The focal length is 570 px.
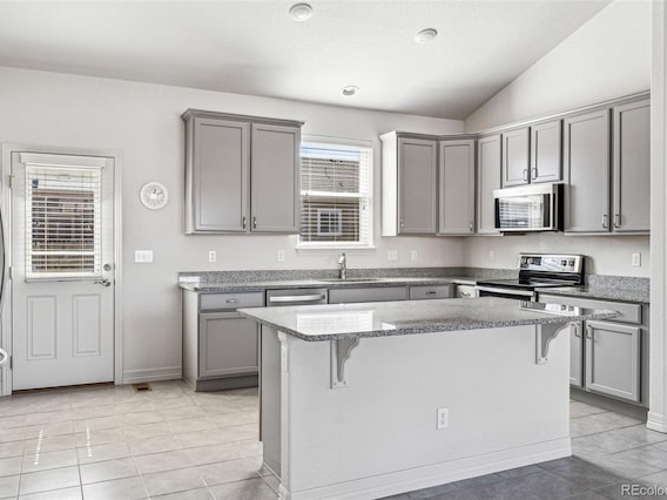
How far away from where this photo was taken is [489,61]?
5.27 metres

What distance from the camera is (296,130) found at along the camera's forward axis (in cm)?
519

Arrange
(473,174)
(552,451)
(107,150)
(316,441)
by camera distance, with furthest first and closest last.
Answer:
(473,174)
(107,150)
(552,451)
(316,441)

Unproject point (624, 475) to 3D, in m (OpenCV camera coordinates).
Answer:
(1.50, 1.16, 2.98)

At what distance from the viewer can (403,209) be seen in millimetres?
5691

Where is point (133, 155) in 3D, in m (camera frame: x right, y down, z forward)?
(-1.72, -0.81, 4.88)

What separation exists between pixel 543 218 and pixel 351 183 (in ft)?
6.43

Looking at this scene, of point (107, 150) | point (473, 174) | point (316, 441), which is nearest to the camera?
point (316, 441)

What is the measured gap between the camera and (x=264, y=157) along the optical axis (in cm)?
504

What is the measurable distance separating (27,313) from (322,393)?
3076mm

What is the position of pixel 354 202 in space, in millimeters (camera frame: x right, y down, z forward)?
(211, -491, 5912)

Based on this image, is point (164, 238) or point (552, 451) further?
point (164, 238)

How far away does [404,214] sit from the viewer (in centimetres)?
570

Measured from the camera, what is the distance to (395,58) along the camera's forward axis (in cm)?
502

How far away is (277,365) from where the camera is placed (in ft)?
9.29

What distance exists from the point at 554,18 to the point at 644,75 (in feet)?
2.81

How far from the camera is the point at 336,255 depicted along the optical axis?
5756 mm

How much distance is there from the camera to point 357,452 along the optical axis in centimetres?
272

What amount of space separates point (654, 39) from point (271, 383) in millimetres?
3261

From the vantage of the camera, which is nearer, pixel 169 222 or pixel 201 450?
pixel 201 450

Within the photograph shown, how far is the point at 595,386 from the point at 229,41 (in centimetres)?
379

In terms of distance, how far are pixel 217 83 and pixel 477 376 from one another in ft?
11.4

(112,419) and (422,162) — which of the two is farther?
(422,162)
